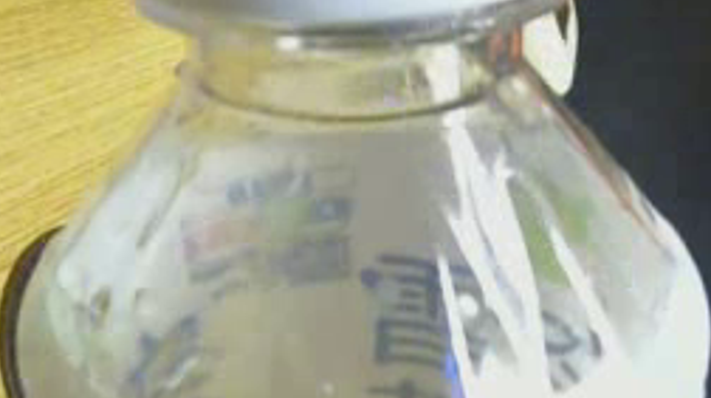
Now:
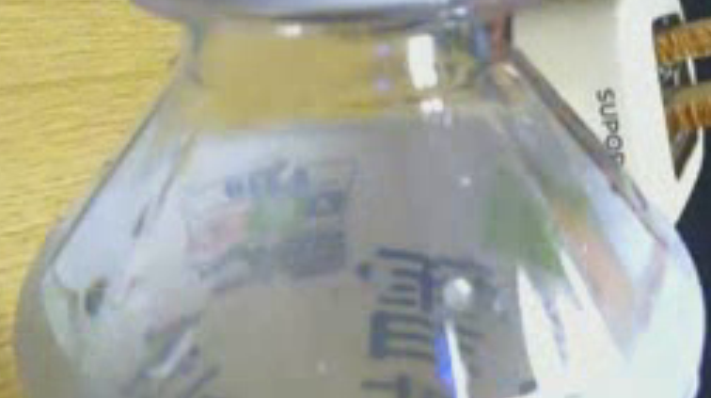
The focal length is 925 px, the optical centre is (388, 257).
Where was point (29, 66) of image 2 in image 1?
out of view
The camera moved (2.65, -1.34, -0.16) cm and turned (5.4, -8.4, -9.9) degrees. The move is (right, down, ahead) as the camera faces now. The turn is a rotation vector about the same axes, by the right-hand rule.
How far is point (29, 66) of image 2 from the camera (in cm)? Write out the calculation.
In image 1: out of view, so can't triangulate
Estimated depth ~ 30.9 cm
